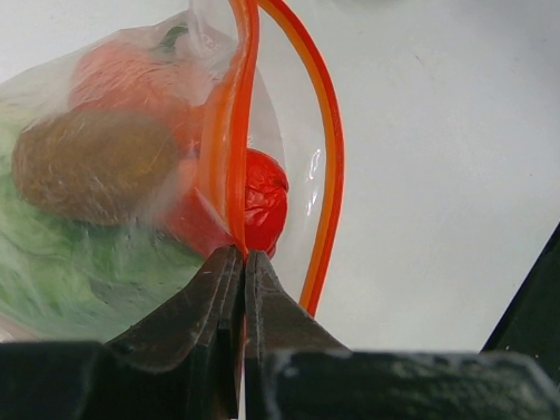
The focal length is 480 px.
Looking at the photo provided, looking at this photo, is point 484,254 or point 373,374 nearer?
point 373,374

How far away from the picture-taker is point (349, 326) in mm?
365

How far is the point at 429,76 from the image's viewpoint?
0.486 metres

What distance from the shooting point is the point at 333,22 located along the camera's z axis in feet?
1.526

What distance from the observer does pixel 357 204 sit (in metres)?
0.405

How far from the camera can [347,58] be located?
0.456 m

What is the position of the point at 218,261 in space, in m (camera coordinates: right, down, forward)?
(-0.017, 0.014, 0.131)

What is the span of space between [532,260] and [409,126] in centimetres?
16.7

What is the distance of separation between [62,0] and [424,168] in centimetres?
33.7

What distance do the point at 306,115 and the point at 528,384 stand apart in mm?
394

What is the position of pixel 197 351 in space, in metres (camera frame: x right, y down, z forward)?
(-0.013, 0.022, 0.074)

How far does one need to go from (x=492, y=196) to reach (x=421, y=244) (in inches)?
4.02

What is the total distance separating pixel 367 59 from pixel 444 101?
88 mm

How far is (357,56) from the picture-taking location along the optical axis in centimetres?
46.1

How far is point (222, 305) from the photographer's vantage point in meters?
0.100

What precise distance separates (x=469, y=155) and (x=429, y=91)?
7.3 cm

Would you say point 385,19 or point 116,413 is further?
point 385,19

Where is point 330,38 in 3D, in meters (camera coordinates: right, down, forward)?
(0.047, -0.162, 0.457)

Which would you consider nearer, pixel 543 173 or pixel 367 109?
pixel 367 109

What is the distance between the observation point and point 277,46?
0.431m

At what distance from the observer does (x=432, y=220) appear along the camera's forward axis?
42.6cm

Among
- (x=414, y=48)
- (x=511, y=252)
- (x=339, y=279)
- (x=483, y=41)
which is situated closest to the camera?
(x=339, y=279)

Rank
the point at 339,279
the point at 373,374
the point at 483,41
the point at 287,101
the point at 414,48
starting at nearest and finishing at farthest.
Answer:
1. the point at 373,374
2. the point at 339,279
3. the point at 287,101
4. the point at 414,48
5. the point at 483,41
